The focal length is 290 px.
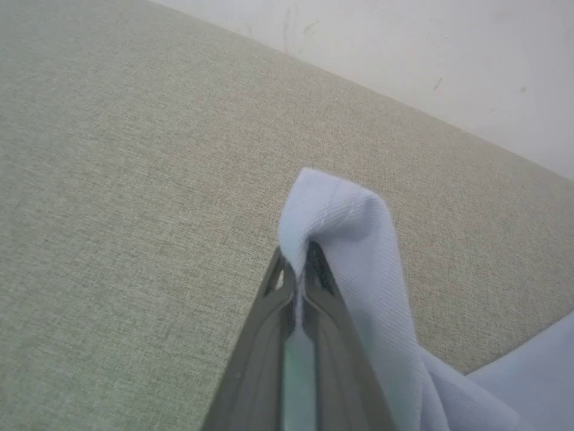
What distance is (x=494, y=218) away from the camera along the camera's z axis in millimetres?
238

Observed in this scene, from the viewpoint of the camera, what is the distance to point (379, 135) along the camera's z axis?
10.87 inches

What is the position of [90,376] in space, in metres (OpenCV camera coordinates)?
(-0.081, 0.066, 0.126)

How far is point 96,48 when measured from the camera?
255 mm

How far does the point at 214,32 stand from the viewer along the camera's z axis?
0.339 m

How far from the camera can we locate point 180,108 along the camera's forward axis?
0.227 meters

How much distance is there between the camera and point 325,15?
44.9 cm

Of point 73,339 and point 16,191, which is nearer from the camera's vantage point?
point 73,339

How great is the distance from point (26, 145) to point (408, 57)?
49.9 centimetres

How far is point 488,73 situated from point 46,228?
578mm

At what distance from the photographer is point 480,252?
209mm

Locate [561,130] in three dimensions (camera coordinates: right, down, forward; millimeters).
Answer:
(480, -150, 465)

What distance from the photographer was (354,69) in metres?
0.498

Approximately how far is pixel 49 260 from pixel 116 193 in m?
0.045

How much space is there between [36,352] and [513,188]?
1.221 ft

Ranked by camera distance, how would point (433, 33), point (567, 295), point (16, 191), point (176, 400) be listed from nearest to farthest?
point (176, 400) < point (16, 191) < point (567, 295) < point (433, 33)

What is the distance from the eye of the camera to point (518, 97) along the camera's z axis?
45.0 centimetres

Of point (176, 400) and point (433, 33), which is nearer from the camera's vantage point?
point (176, 400)

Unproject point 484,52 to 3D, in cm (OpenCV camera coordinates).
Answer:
(30.5, -25.2, 42.0)

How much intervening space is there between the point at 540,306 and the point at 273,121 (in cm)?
24.4

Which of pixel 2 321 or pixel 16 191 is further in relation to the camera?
pixel 16 191

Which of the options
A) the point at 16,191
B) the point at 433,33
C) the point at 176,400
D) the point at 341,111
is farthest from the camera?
the point at 433,33

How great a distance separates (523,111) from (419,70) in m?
0.195
